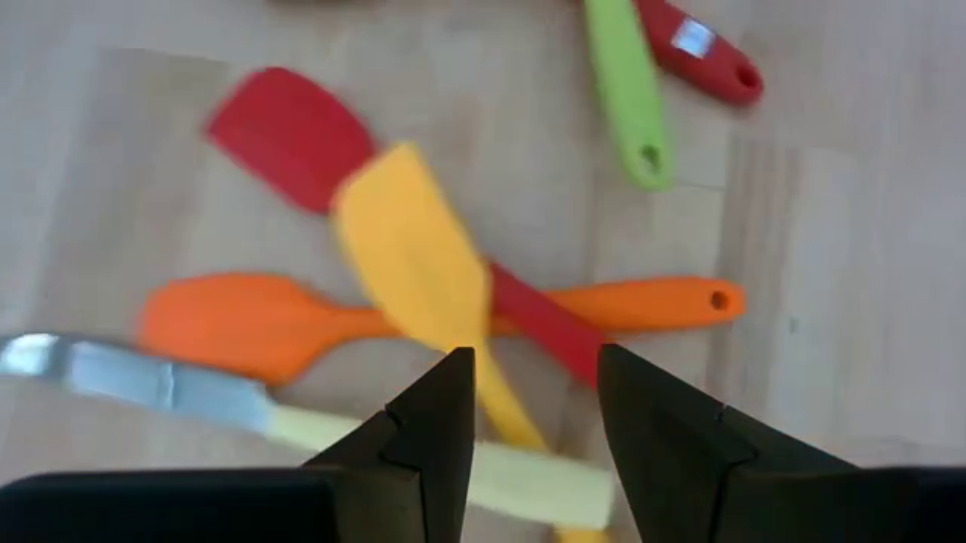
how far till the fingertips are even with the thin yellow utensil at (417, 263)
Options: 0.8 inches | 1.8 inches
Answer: 1.8 inches
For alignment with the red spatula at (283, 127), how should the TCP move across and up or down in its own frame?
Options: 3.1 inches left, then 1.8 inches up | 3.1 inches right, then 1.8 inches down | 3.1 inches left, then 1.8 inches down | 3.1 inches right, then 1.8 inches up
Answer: 3.1 inches left, then 1.8 inches up
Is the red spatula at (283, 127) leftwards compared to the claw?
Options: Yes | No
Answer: Yes
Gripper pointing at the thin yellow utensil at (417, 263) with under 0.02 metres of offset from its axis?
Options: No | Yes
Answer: No
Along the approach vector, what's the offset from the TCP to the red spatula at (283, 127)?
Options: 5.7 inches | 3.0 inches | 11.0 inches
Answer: 3.0 inches
